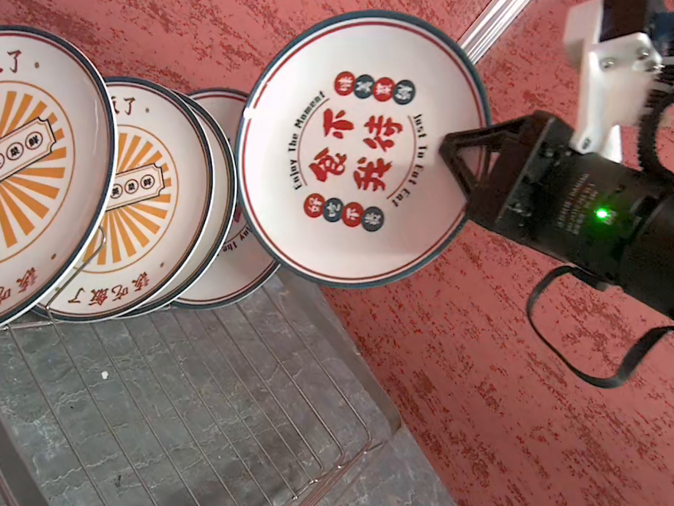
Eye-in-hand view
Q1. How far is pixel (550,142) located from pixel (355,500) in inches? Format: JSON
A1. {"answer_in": 15.2}

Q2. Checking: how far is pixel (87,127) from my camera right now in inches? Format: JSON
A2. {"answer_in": 11.3}

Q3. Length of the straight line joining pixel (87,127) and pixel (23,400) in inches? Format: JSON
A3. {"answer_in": 6.9}

